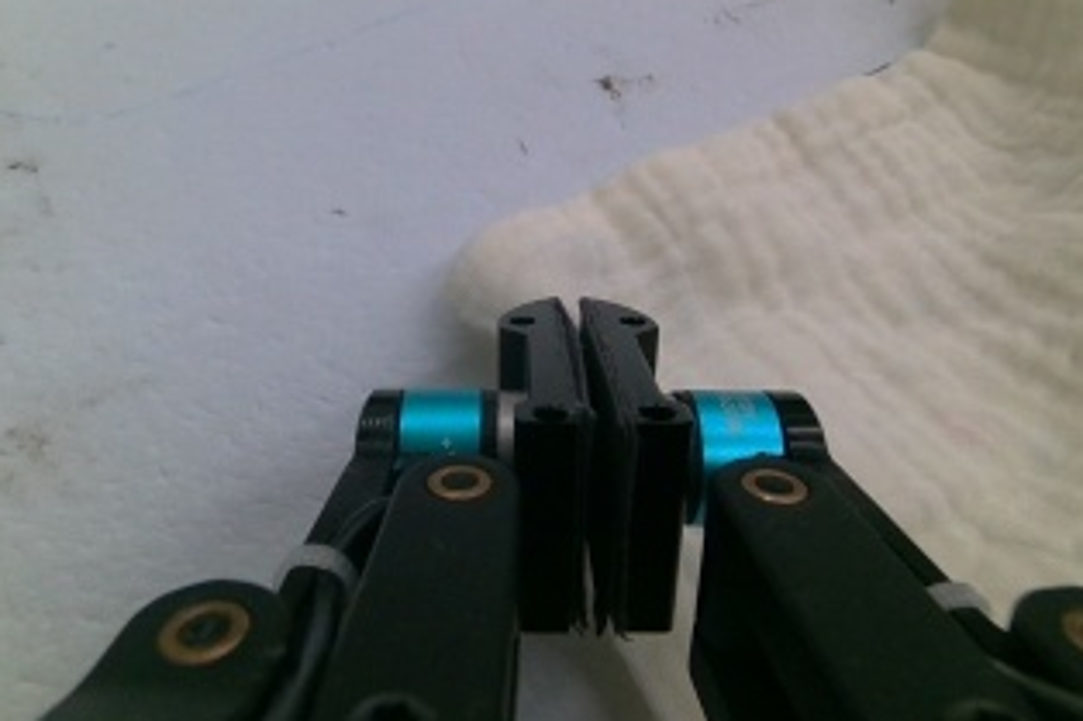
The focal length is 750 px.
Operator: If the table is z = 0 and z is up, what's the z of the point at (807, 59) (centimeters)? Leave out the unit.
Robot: 0.0
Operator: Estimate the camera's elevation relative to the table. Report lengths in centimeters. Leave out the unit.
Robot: 11.2
